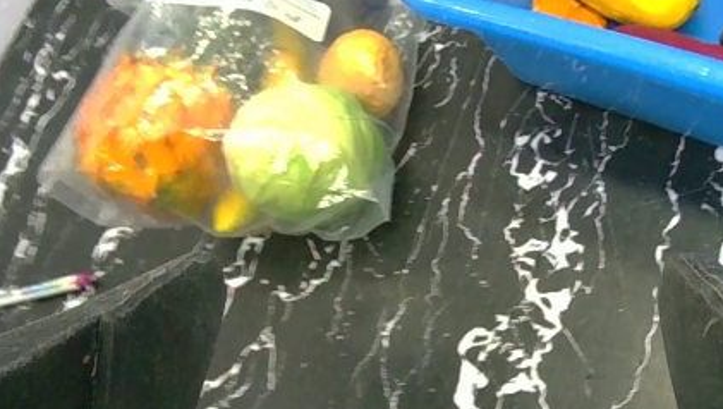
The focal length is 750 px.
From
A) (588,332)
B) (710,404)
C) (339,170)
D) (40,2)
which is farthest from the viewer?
(40,2)

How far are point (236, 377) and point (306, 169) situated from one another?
0.159 metres

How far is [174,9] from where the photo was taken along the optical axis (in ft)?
1.613

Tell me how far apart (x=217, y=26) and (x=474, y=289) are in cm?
23.2

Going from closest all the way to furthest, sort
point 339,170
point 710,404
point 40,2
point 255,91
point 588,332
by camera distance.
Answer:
point 710,404 < point 588,332 < point 339,170 < point 255,91 < point 40,2

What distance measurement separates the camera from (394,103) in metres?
0.510

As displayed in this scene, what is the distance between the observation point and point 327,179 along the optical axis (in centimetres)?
44.7

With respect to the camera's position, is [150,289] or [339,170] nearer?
[150,289]

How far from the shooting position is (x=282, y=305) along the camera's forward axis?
51.9 centimetres

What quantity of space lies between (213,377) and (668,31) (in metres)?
0.367

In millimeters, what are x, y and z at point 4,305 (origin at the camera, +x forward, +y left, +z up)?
(639, 277, -79)

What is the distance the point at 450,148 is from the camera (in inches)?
19.82

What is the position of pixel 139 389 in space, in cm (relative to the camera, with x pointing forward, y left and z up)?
(11.8, 3.2, -2.7)

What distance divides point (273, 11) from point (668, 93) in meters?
0.260

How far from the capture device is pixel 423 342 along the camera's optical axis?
460 mm

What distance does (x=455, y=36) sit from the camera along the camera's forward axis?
538 mm

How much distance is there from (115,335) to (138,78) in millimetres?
401

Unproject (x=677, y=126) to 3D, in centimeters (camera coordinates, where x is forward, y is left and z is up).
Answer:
(41.1, -18.4, 4.6)

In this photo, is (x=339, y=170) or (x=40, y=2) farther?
(x=40, y=2)

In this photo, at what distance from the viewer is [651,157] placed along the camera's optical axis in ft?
1.421

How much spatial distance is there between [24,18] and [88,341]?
0.780 m

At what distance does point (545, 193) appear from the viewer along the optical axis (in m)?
0.459

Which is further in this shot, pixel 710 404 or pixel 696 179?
pixel 696 179
